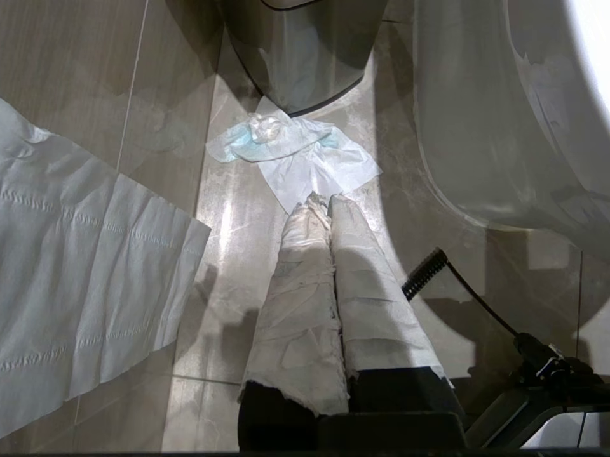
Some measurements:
- the crumpled tissue located at (291, 153) range from camera (m): 0.660
- camera depth of the large paper sheet located at (6, 267) (m): 0.119
- the point at (464, 256) distance from viewpoint (m): 0.672
- farther target (the point at (513, 228), the point at (171, 172)): point at (513, 228)
- depth reading for the point at (70, 309) (m): 0.158
- depth to the point at (506, 142) (m): 0.473
